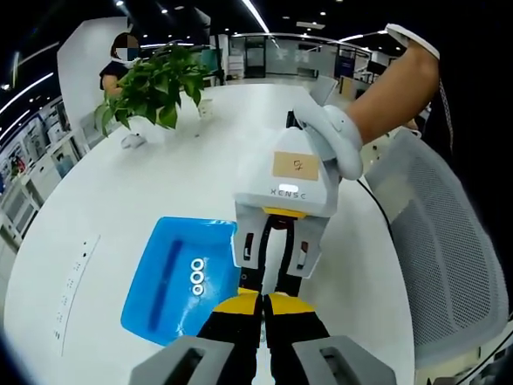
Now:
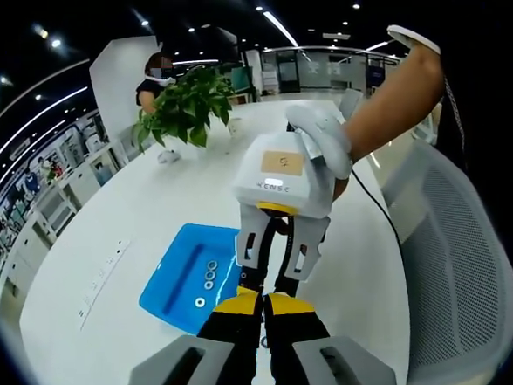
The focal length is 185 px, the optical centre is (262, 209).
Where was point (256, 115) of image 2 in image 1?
[225, 98]
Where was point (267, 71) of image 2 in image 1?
[234, 55]
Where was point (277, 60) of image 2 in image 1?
[245, 45]
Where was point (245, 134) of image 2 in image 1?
[215, 116]
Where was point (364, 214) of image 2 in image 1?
[351, 200]
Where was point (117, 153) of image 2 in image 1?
[78, 141]
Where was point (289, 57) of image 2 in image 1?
[257, 42]
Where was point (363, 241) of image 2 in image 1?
[355, 228]
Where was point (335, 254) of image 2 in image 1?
[326, 242]
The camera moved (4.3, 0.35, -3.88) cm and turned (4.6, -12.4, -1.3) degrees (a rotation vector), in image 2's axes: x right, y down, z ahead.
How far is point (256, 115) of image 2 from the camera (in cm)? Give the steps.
Same point in image 1: (225, 98)
Lens distortion: too large to triangulate
Depth by eye ≈ 107.3 cm
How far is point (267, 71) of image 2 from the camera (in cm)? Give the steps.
Same point in image 1: (234, 55)
Lens distortion: too large to triangulate
Depth by eye ≈ 521.8 cm
